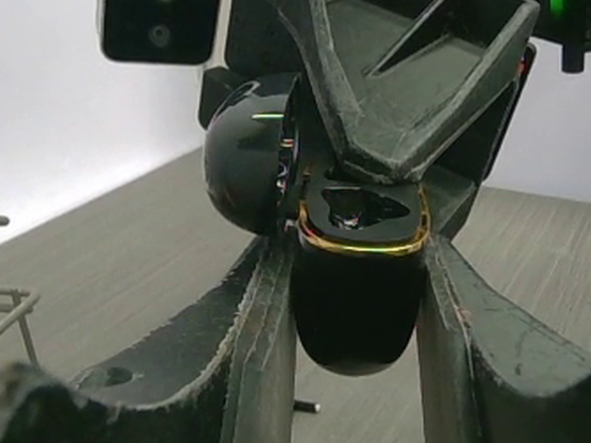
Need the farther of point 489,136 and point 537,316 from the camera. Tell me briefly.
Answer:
Probably point 537,316.
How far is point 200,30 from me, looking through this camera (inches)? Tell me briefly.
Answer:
10 inches.
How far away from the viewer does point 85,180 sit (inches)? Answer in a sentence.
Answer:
Its depth is about 35 inches.
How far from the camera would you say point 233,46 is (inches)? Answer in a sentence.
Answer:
I'd say 9 inches.
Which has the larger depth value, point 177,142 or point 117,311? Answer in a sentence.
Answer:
Point 177,142 is more distant.
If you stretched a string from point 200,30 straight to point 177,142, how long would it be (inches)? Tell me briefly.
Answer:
Approximately 31 inches.
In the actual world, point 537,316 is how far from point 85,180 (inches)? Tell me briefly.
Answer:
23 inches
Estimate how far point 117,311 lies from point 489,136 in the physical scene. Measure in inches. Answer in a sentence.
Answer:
That's roughly 20 inches.
